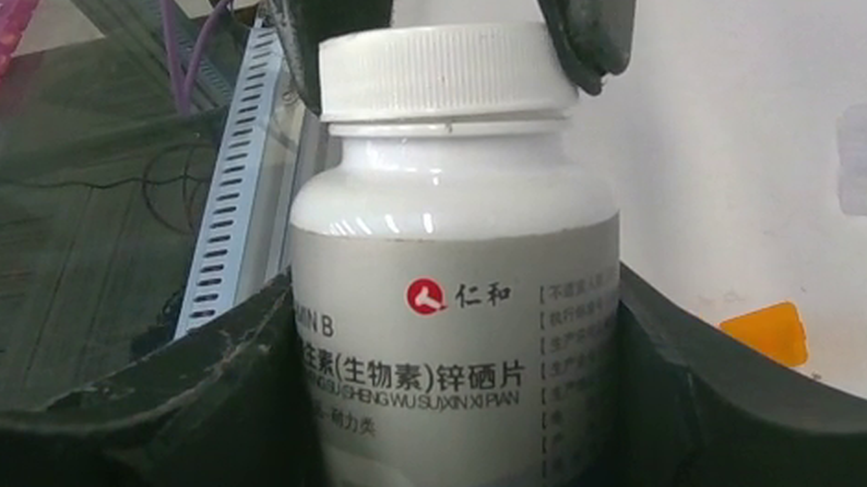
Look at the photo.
Depth estimate for the bottle at pixel 456,248, please. -> Maybe 3.5 inches.
Okay, and how long is the ribbed cap at pixel 432,72? -> I'd say 1.3 inches.
What's the minimum gripper opening that fits around the ribbed cap at pixel 432,72? -> That'd be about 0.4 inches.
How far from the camera would you say the ribbed cap at pixel 432,72 is? -> It's 3.6 inches away.
